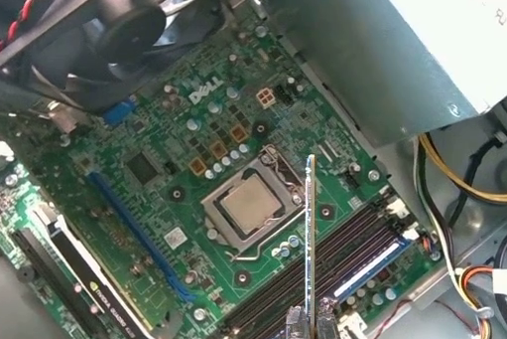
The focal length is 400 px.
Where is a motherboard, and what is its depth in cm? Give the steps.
Location: (147, 219)
Edge pixels: (27, 282), (357, 140)
Span in pixels = √((357 - 27)² + (282 - 140)²) = 359 px
Physical span ≈ 25.0 cm
Depth = focal length × physical span / span in pixels = 400 × 25.0 / 359 = 27.9 cm
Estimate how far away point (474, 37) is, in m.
0.14
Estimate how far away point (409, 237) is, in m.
0.26
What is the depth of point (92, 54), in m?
0.18
